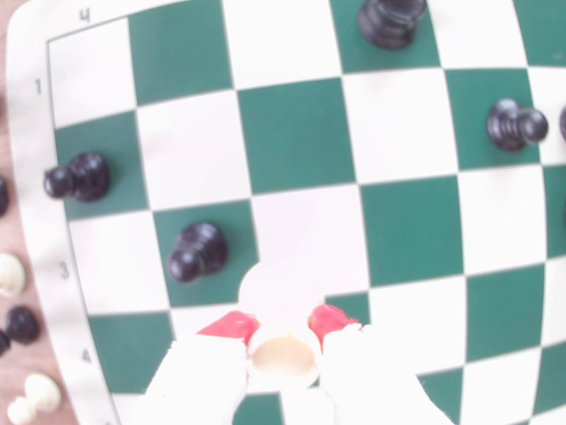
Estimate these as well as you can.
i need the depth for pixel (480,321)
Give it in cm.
17.2 cm

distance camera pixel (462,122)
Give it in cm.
16.3 cm

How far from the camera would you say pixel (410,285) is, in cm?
17.2 cm

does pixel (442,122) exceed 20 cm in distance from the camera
no

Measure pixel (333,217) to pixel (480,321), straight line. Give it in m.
0.072 m

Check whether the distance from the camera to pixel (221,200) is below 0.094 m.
no

